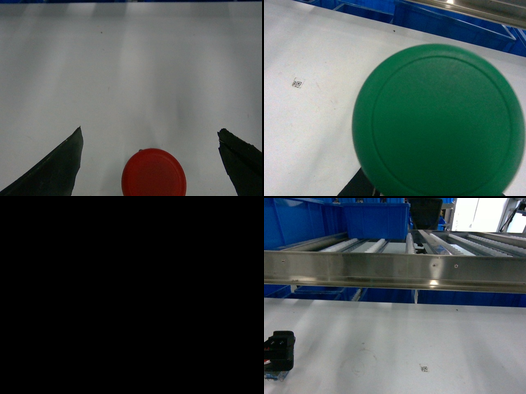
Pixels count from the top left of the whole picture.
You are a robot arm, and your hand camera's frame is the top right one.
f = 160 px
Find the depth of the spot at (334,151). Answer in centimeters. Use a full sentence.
From the lens, the spot at (334,151) is about 22.7 cm away.
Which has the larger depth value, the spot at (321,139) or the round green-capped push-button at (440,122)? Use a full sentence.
Of the two, the spot at (321,139) and the round green-capped push-button at (440,122), the farther is the spot at (321,139).
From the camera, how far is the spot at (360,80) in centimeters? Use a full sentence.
From the viewpoint of this photo, the spot at (360,80) is 30.3 cm away.
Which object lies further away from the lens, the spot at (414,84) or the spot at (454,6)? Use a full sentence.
Comparing how far the spot at (414,84) and the spot at (454,6) are from the camera, the farther is the spot at (454,6).
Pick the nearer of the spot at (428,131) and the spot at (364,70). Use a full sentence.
Between the spot at (428,131) and the spot at (364,70), the one more in the foreground is the spot at (428,131).
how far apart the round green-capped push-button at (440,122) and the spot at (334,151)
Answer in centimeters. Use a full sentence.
The actual distance between the round green-capped push-button at (440,122) and the spot at (334,151) is close to 20.4 cm.
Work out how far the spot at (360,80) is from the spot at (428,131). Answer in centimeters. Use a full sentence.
The spot at (428,131) lies at a distance from the spot at (360,80) of about 25.8 cm.
